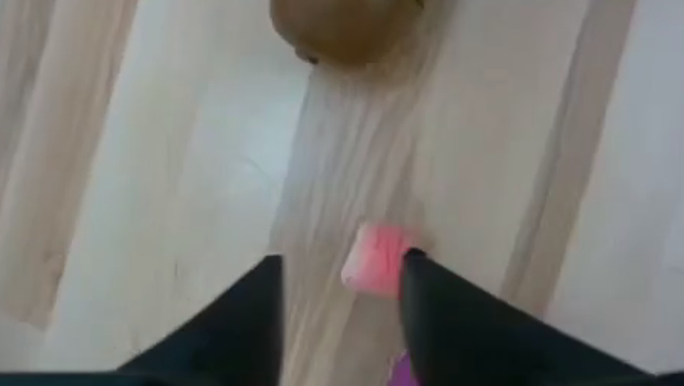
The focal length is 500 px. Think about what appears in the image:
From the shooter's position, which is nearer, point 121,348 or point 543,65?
point 543,65

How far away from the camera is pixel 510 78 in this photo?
7.12 inches

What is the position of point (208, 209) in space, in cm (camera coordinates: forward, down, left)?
(20.1, 0.7, 5.6)

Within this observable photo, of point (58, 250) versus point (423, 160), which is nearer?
point (423, 160)

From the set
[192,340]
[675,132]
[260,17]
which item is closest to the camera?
[192,340]

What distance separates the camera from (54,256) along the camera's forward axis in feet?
0.70

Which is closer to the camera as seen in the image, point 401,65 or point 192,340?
point 192,340

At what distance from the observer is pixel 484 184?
0.597 feet

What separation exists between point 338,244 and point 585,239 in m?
0.09

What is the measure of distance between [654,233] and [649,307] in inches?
0.95

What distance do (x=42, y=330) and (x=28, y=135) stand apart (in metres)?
0.09

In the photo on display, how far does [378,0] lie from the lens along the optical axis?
15.0 centimetres

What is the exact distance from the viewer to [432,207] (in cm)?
18.5

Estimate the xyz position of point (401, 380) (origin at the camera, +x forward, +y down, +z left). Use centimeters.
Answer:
(15.7, 5.8, -1.8)

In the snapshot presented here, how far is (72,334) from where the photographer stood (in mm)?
212

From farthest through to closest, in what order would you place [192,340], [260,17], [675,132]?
[260,17]
[675,132]
[192,340]

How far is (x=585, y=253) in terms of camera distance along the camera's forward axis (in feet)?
0.58

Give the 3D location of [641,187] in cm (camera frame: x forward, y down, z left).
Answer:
(17.3, -0.2, -9.8)

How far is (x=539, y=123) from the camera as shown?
0.587 feet

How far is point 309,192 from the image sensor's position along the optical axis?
0.19 meters

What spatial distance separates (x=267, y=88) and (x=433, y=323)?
137mm

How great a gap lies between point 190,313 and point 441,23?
0.15 meters

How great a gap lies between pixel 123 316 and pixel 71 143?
0.08m
